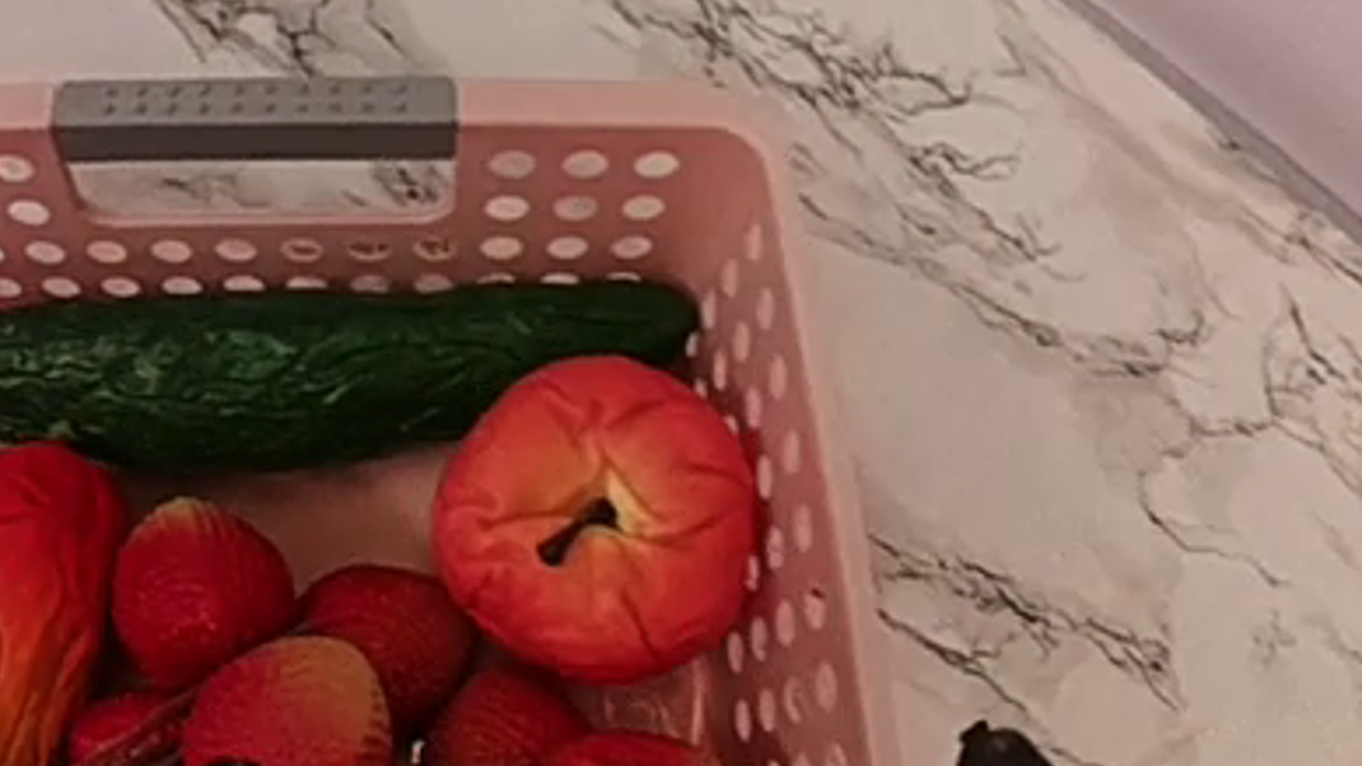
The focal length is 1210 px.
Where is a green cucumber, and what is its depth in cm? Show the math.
Location: (271, 383)
Edges: (309, 290), (315, 462)
Span in pixels = sqrt((315 - 309)^2 + (462 - 290)^2) = 172 px
Physical span ≈ 3.6 cm
Depth = focal length * physical span / span in pixels = 1210 * 3.6 / 172 = 25.3 cm
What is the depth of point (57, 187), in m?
0.23
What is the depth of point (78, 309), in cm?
24.2
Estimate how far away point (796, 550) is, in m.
0.21
